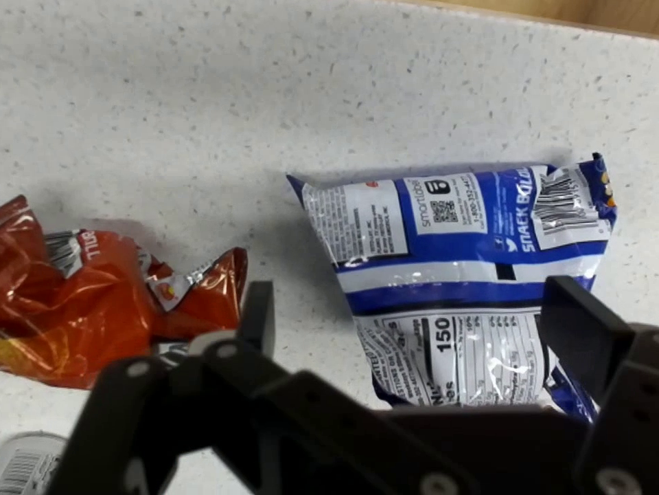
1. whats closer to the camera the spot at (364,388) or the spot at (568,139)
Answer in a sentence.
The spot at (568,139) is the nearer one.
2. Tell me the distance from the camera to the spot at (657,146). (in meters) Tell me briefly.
Somewhere near 0.235m.
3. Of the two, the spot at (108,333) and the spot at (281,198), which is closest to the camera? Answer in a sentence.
The spot at (108,333) is nearer.
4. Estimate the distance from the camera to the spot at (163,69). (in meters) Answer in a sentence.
It's 0.205m away.
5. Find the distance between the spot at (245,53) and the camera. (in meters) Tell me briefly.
Approximately 0.205m.
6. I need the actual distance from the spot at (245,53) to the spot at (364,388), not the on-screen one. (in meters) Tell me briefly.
Somewhere around 0.201m.
